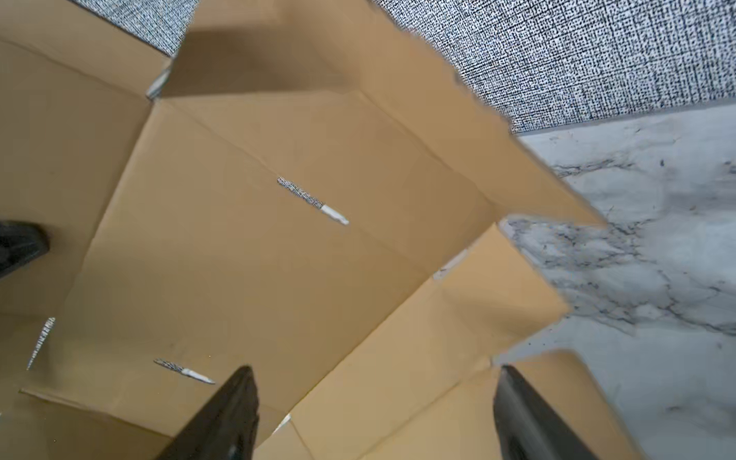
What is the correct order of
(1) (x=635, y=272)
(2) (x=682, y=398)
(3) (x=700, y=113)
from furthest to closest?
(3) (x=700, y=113) > (1) (x=635, y=272) > (2) (x=682, y=398)

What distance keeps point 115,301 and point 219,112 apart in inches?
5.00

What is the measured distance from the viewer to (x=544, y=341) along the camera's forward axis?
0.259 m

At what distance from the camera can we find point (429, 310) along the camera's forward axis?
0.637ft

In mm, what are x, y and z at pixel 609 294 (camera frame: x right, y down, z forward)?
(173, 42, 248)

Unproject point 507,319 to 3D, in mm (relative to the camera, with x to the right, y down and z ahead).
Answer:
(65, 38, 164)

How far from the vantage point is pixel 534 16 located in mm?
369

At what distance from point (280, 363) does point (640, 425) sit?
0.683 feet

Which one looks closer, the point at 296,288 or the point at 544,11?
the point at 296,288

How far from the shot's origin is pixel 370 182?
0.157 metres

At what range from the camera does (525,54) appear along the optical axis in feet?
1.343

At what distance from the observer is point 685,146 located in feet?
0.918

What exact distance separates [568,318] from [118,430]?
12.46 inches

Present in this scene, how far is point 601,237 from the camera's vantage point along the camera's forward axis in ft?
0.917

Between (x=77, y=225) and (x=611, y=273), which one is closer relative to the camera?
(x=77, y=225)

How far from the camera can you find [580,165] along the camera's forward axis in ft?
1.131

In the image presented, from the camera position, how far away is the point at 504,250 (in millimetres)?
151

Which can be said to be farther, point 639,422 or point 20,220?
point 639,422

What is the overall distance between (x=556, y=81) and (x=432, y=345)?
0.370m

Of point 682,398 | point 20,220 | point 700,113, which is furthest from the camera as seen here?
point 700,113

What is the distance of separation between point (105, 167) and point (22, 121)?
30 mm

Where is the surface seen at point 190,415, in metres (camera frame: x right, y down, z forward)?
(-0.120, 0.117, 0.255)

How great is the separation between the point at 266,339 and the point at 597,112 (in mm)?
428
